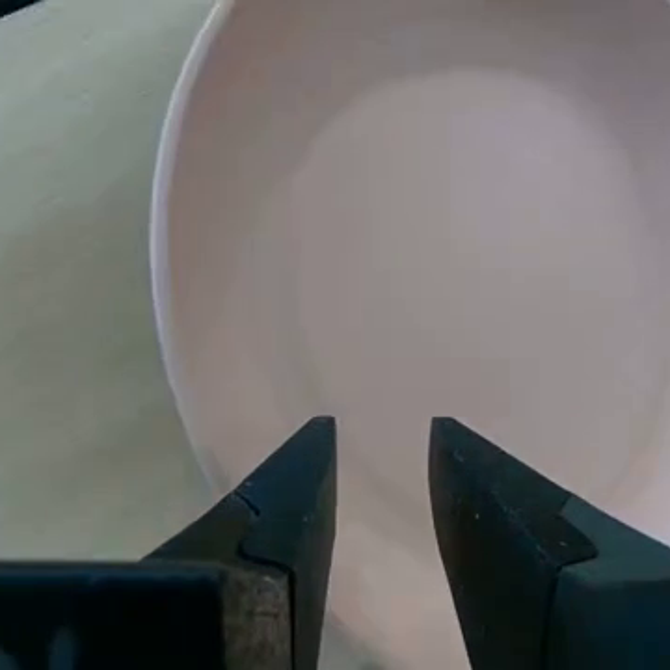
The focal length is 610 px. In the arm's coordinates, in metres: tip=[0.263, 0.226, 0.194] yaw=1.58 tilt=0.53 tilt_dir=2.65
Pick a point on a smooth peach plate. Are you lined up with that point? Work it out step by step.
Smooth peach plate: pixel (481, 280)
Spot straight below the gripper: (311, 433)
Error right in the picture ≈ 0.054 m
Error up in the picture ≈ 0.048 m
Picture right, in the arm's axes = (cos(yaw), sin(yaw)) = (cos(1.58), sin(1.58)) = (-0.009, 1.000)
Picture up, in the arm's axes = (-sin(yaw), cos(yaw)) = (-1.000, -0.009)
Move = error right × picture right + error up × picture up = 0.054 × (-0.009, 1.000) + 0.048 × (-1.000, -0.009) = (-0.048, 0.054) m
Goal = tip + move = (0.263, 0.226) + (-0.048, 0.054) = (0.215, 0.280) m
Distance to move = √((-0.048)² + 0.054²) = 0.072 m
Lined up (within 0.02 m)? 0.072 ≥ 0.02, so no
